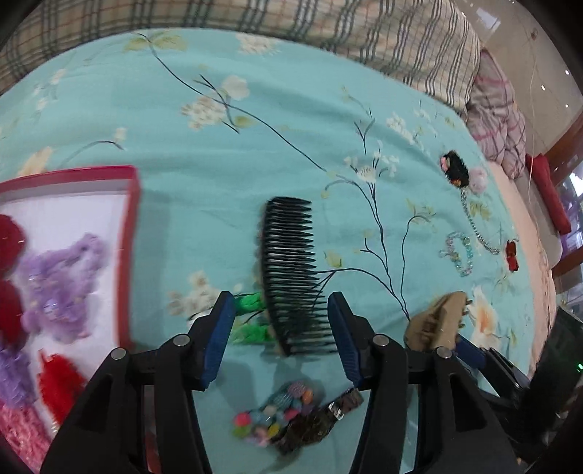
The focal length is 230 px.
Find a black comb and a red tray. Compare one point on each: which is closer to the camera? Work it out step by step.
Black comb: pixel (291, 276), depth ≈ 16.7 cm
Red tray: pixel (127, 255), depth ≈ 12.3 cm
Depths: 12.3 < 16.7
Closer to the camera: red tray
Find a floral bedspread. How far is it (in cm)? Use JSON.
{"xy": [226, 145], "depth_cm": 18.8}
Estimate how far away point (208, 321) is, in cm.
9.0
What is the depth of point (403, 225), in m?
0.207
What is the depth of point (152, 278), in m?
0.136
